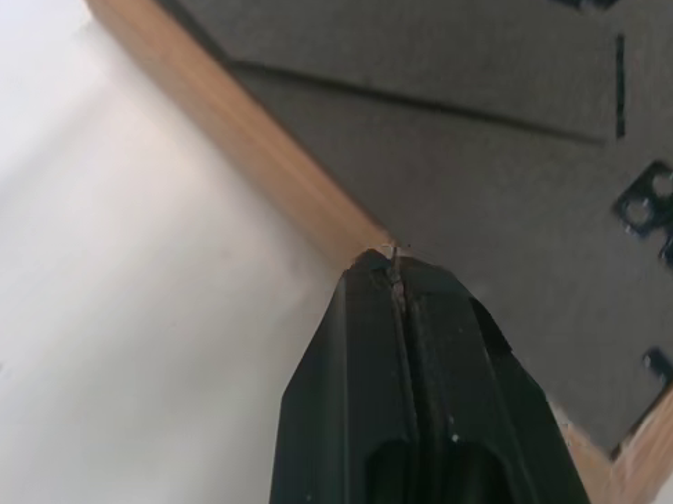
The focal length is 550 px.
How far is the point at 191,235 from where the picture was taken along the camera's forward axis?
14.1 cm

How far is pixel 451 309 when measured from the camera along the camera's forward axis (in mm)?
74

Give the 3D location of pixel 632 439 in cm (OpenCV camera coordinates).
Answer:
(5.6, 3.6, 10.4)

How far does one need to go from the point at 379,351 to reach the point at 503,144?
0.077m

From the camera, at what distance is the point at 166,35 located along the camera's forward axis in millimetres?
125

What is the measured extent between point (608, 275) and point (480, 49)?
62 mm

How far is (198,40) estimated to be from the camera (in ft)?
0.408

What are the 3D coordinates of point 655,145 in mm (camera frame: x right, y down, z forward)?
(79, -26, 131)

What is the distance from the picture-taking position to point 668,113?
13.4 cm

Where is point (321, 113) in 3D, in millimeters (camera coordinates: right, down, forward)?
(-3, -31, 120)

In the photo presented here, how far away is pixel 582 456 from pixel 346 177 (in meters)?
0.071

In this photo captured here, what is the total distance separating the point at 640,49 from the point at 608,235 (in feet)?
0.195

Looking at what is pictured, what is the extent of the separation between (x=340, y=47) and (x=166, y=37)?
4.1 cm

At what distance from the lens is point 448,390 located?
2.43 inches

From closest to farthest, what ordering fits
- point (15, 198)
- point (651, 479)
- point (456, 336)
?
point (456, 336) → point (651, 479) → point (15, 198)

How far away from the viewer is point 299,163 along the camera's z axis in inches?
4.65

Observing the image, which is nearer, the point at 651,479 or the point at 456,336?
the point at 456,336

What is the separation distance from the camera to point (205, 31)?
0.123m

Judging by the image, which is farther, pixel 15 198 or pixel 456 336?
pixel 15 198

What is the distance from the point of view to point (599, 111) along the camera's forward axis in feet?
0.434

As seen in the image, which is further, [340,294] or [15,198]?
[15,198]

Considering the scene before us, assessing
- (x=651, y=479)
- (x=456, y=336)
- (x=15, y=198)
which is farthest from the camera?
(x=15, y=198)

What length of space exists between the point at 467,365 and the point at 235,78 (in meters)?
0.087
